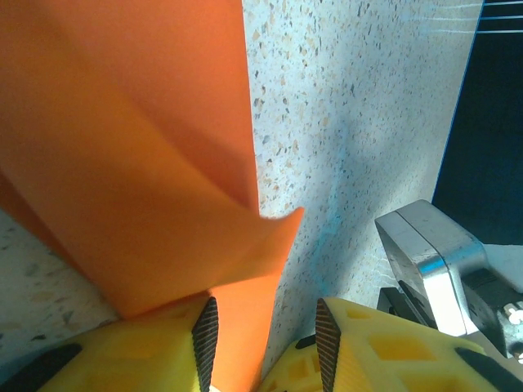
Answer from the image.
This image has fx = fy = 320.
relative position of the orange paper located at [139, 162] wrt fingertips in gripper coords
Reply in plain English. -> To get to the orange paper located at [139, 162]: 2.7 cm to the left, 4.9 cm up and 0.5 cm back.
